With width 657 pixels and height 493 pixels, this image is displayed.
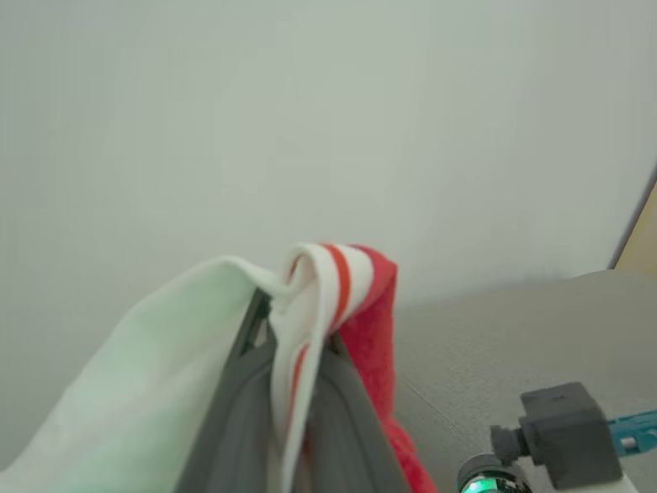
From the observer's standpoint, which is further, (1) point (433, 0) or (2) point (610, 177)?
(2) point (610, 177)

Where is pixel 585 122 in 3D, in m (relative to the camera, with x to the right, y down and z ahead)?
(0.661, -0.320, 1.140)

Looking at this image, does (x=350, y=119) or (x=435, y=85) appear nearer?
(x=350, y=119)

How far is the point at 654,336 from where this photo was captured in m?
0.862

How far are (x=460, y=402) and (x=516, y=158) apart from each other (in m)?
0.640

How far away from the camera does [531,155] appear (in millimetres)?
1040

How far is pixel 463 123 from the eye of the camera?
84.9 cm

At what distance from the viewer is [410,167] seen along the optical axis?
0.810 metres

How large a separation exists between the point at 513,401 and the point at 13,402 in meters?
0.694

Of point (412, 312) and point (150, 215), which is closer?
point (150, 215)

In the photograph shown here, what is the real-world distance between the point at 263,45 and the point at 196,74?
0.103 meters

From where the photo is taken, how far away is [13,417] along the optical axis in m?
0.505

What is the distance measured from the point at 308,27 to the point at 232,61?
0.411 ft

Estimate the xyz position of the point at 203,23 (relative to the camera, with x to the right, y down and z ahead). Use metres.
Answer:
(-0.152, -0.274, 0.492)

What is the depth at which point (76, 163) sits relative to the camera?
45.6 cm

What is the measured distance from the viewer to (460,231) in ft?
3.241

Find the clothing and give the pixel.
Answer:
[364,336]

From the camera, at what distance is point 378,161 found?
755mm
